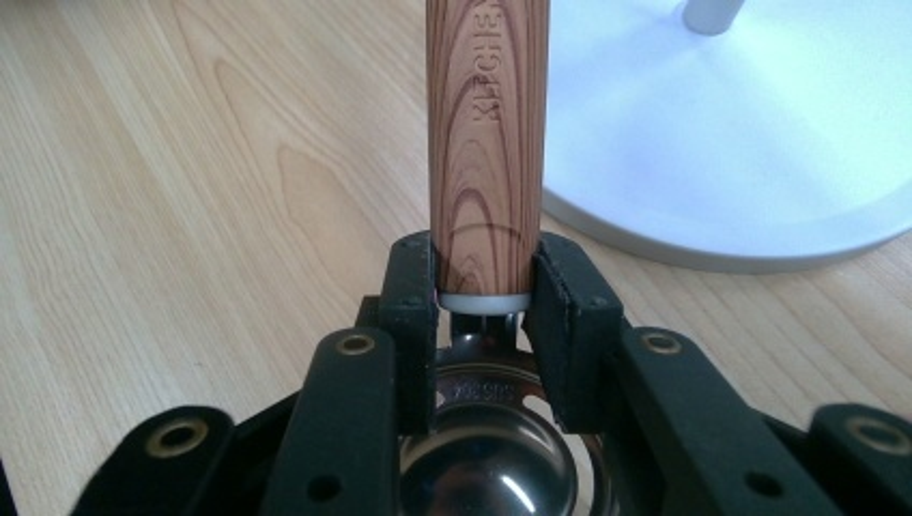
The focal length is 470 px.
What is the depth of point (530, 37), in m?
0.089
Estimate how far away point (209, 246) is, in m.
0.169
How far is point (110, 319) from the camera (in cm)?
16.0
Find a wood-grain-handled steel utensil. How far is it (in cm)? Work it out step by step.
Position in the image: (487, 119)
Edge pixels: (429, 149), (543, 149)
Size in pixels = 543 - 429 = 114 px
True size ≈ 2.3 cm
Distance = focal length · true size / size in pixels = 470 · 2.3 / 114 = 9.5 cm
